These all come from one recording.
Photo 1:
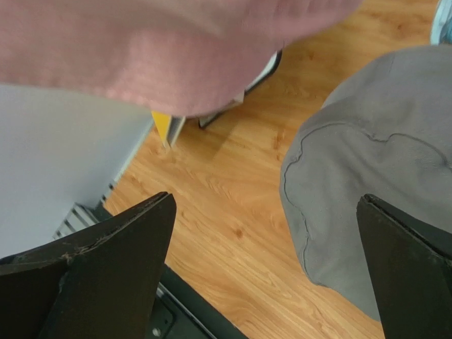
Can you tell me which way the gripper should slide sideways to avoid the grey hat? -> Left.
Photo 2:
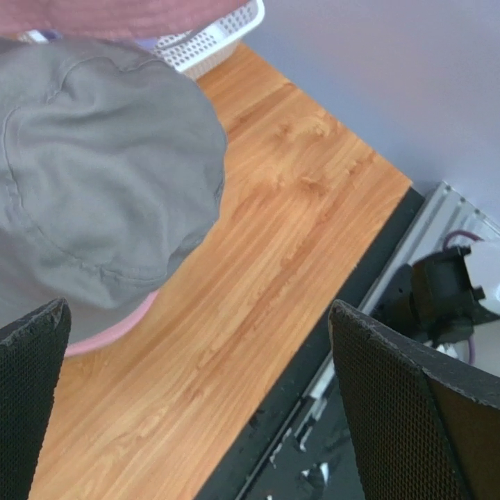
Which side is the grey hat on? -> Left.
